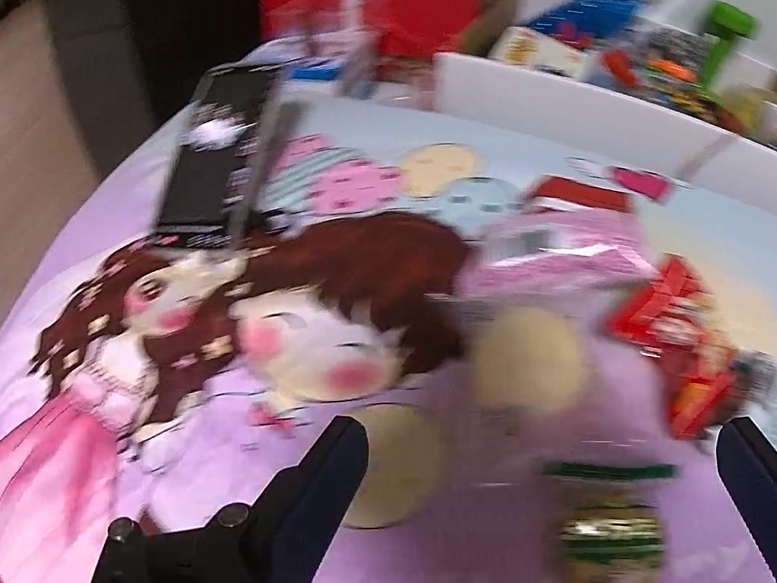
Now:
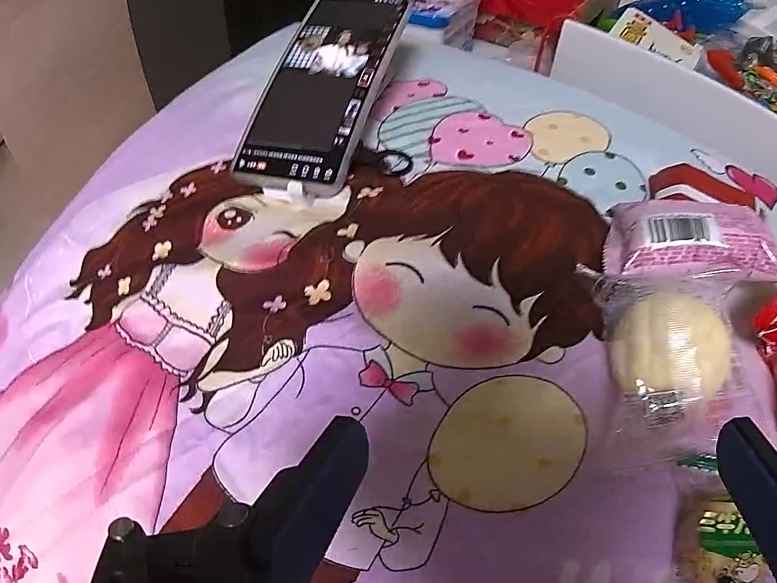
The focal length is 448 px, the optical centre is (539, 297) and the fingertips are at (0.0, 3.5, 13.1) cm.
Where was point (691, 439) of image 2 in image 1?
[557, 448]
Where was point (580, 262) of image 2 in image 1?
[437, 290]
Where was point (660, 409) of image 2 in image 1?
[520, 422]
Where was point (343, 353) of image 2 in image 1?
[239, 398]
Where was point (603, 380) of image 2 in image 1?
[466, 399]
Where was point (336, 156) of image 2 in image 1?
[227, 223]
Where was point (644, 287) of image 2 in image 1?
[501, 305]
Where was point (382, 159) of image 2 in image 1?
[265, 219]
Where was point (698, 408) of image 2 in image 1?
[559, 417]
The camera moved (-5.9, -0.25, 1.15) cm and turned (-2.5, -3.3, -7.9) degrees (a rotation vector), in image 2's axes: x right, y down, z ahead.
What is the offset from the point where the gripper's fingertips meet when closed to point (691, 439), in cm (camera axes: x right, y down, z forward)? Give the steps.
Match in image 1: (557, 448)
Lens distortion: too large to triangulate
Estimated depth ≈ 19.0 cm
Right of the camera ≈ 7.0 cm
Down from the camera ≈ 6.5 cm
Offset = (right, down, depth) − fingertips = (7.0, 6.5, 19.0) − (0.0, 3.5, 13.1) = (7.0, 3.0, 5.9) cm
Would the fingertips close on that exact spot? no
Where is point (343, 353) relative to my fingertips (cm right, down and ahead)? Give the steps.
Match in image 1: (239, 398)
Lens distortion: too large to triangulate
Estimated depth ≈ 18.2 cm
Right of the camera ≈ -8.6 cm
Down from the camera ≈ 2.4 cm
Offset = (right, down, depth) − fingertips = (-8.6, 2.4, 18.2) − (0.0, 3.5, 13.1) = (-8.6, -1.1, 5.1) cm
Would the fingertips close on that exact spot? no
